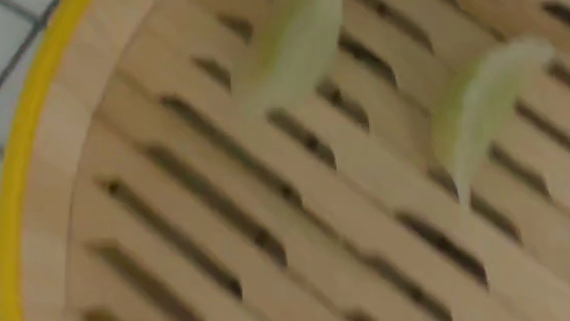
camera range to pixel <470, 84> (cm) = 24.7
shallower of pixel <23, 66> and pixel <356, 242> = pixel <356, 242>
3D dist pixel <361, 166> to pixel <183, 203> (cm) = 5.0
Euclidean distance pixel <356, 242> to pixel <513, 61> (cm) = 6.6
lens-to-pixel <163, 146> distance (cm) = 26.5
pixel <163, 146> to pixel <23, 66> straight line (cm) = 6.1
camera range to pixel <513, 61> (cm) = 25.1
